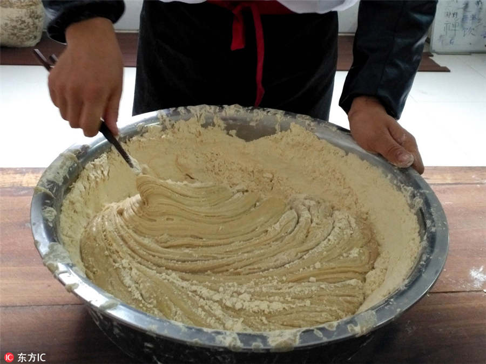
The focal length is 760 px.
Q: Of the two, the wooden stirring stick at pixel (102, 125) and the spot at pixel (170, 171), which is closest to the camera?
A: wooden stirring stick at pixel (102, 125)
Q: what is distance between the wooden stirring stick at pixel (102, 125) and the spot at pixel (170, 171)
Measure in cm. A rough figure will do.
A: 24
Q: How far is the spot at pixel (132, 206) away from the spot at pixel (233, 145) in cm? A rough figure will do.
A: 22
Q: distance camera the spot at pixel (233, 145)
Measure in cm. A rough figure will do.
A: 128
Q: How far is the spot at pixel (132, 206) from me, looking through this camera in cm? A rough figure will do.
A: 116
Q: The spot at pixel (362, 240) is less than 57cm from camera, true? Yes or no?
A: No
